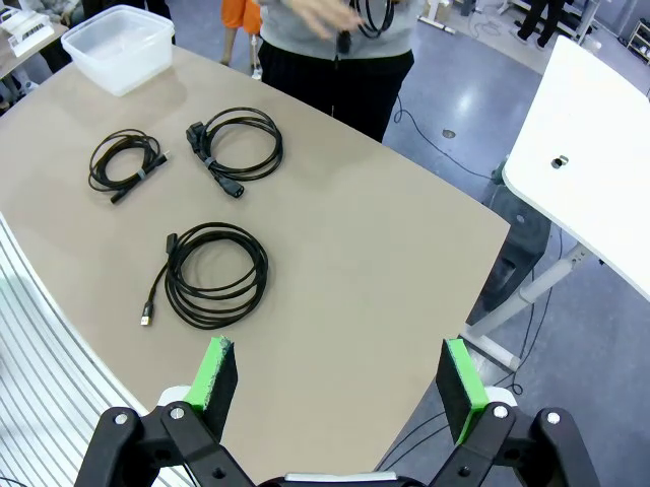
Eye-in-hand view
In the depth comparison of the point at x=518, y=302 and the point at x=494, y=90, the closer one is the point at x=518, y=302.
The z-distance from the camera to the point at x=506, y=153 is 198.5 cm.
Seen from the camera, the point at x=267, y=126 lies at a depth of 67.5 cm.
Of the point at x=249, y=177 and the point at x=622, y=335, the one sitting further away is the point at x=622, y=335.
